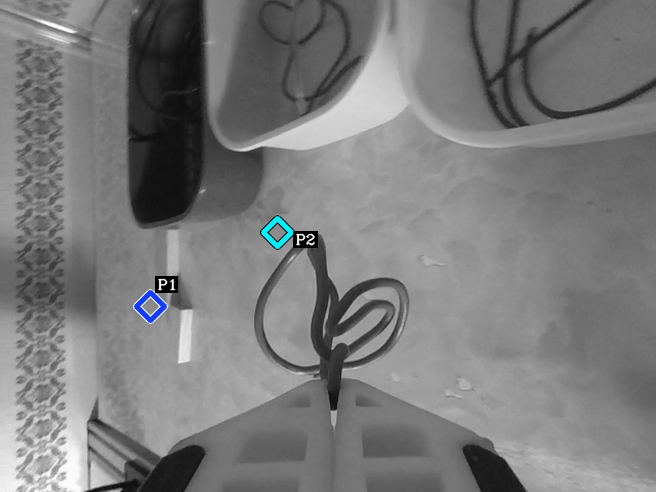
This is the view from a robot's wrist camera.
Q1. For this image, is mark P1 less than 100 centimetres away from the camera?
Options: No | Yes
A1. Yes

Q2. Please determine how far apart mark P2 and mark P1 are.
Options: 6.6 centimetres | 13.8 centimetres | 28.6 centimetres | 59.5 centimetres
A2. 28.6 centimetres

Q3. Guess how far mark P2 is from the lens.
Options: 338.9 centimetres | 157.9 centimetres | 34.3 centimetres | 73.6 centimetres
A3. 34.3 centimetres

